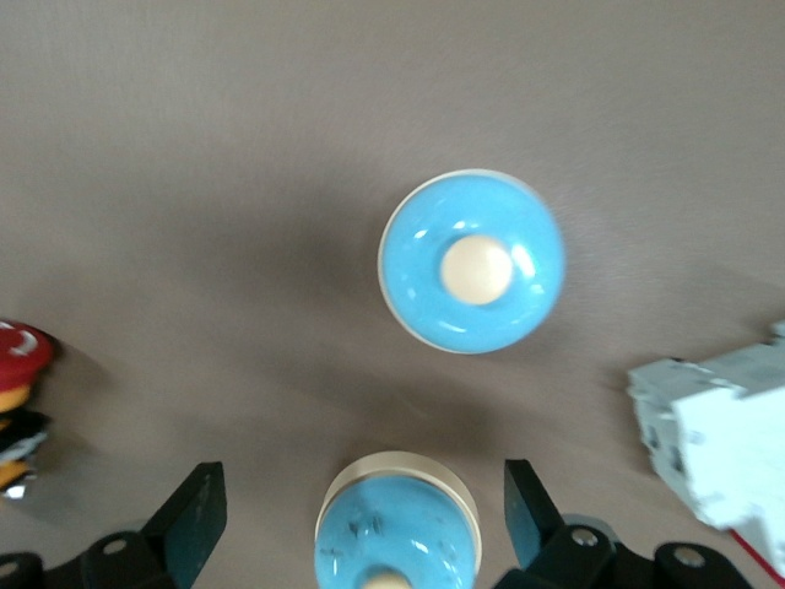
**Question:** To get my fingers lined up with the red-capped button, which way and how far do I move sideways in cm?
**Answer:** left by 13.0 centimeters

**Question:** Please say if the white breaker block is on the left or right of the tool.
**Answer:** right

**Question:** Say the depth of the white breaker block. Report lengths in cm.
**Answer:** approximately 14.1 centimeters

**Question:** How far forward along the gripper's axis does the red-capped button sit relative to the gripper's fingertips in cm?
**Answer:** approximately 2.2 centimeters

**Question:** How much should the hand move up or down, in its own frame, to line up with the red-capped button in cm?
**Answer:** up by 3.7 centimeters

